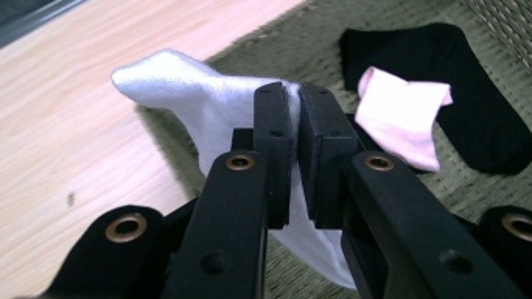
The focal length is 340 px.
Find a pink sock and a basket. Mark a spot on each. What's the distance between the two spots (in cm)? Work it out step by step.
Pink sock: pixel (403, 114), depth: about 35.6 cm
Basket: pixel (529, 19), depth: about 34.8 cm
Difference across the image: about 16.2 cm
Depth difference = 35.6 - 34.8 = 0.8 cm
Straight-line distance = sqrt(difference across the image^2 + depth difference^2) = sqrt(16.2^2 + 0.8^2) = 16.2 cm
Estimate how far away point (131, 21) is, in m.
0.43
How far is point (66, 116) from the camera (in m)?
0.39
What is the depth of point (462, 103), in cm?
36.6
